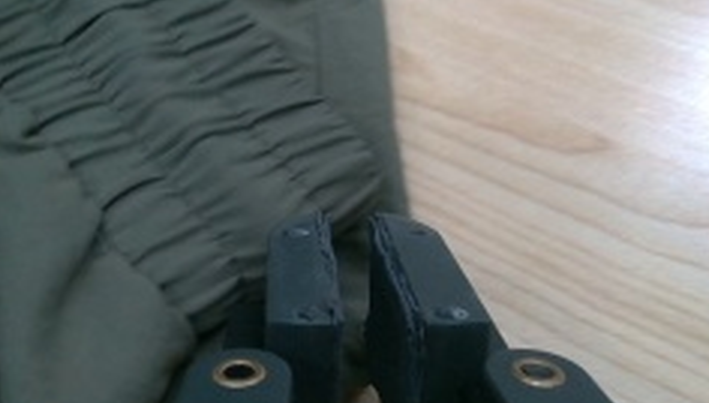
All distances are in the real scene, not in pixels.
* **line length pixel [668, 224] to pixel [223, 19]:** 10.0 cm.
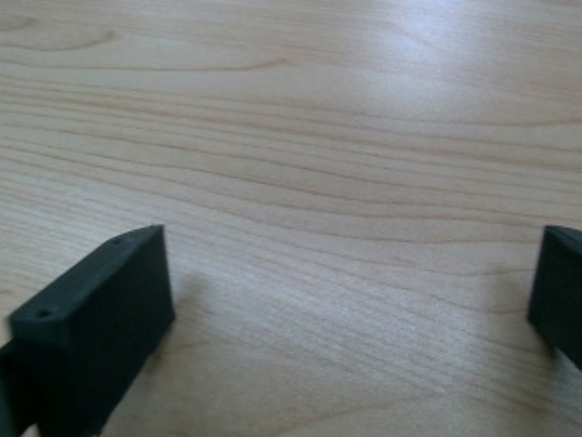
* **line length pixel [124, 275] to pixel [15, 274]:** 5.8 cm.
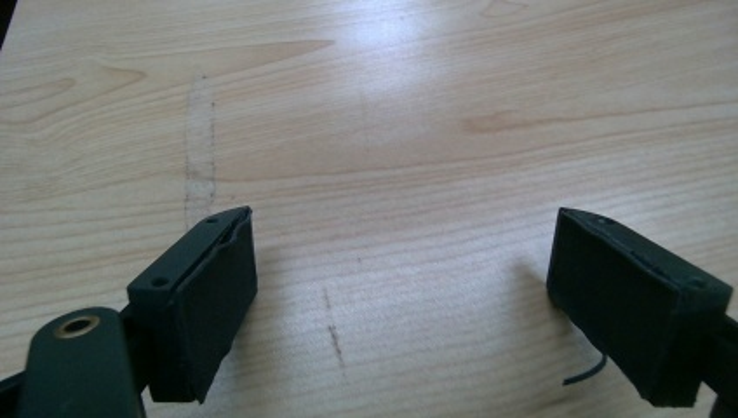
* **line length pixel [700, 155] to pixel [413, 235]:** 10.4 cm.
